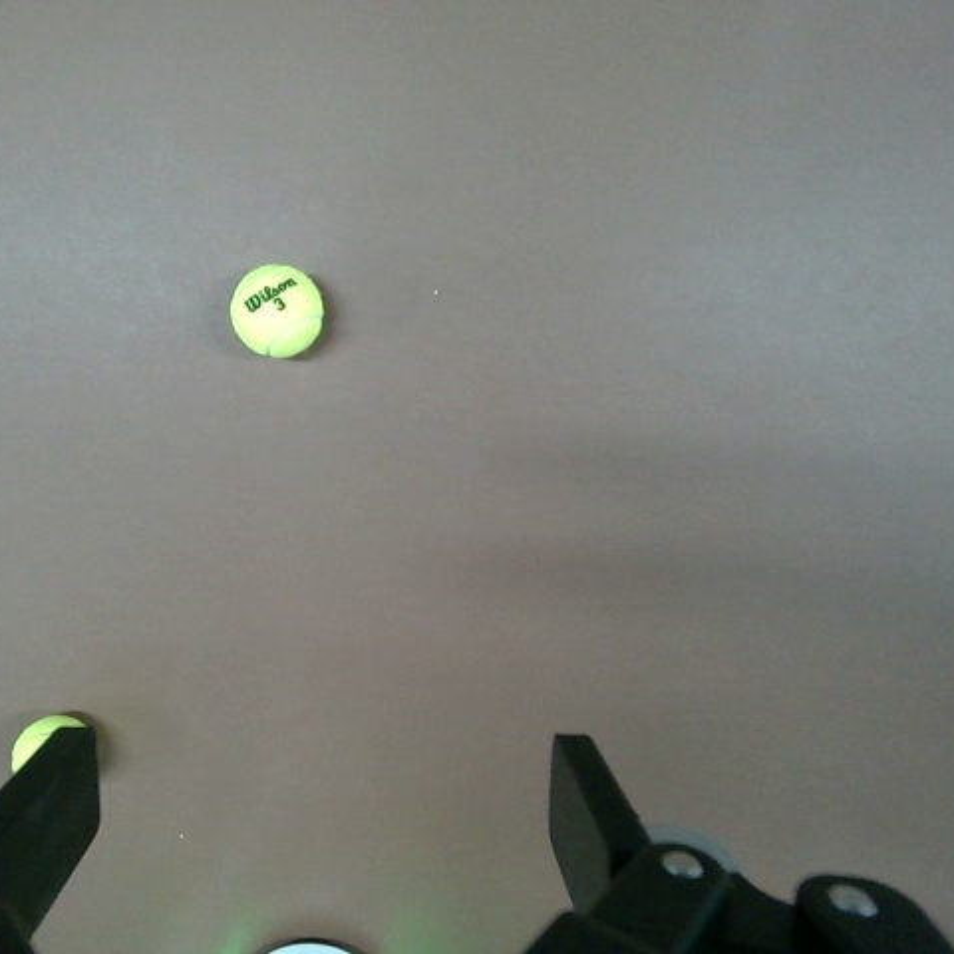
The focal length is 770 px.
The along-axis distance from the fingertips to the ball at pixel (277, 307) works out to 412 millimetres.
Lining up the fingers on the ball at pixel (277, 307) means moving them 61 millimetres left and 157 millimetres up.
